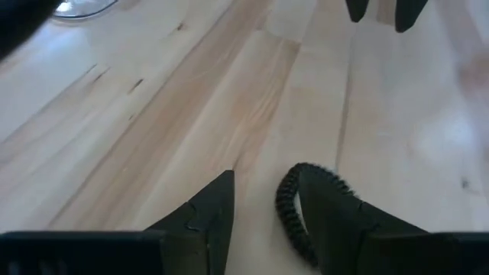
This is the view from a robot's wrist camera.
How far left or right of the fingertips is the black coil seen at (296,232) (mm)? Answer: right by 14 mm
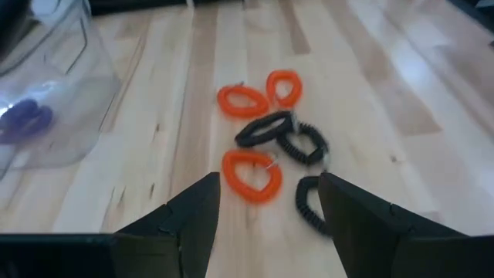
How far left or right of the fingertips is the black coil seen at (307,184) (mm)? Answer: right by 39 mm
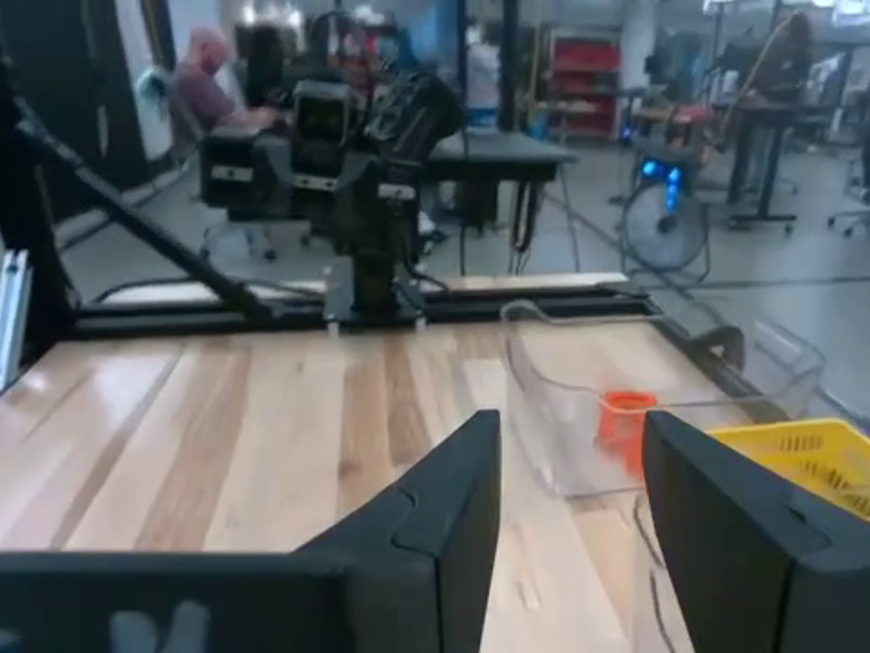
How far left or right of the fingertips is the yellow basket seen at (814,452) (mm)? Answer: right by 234 mm
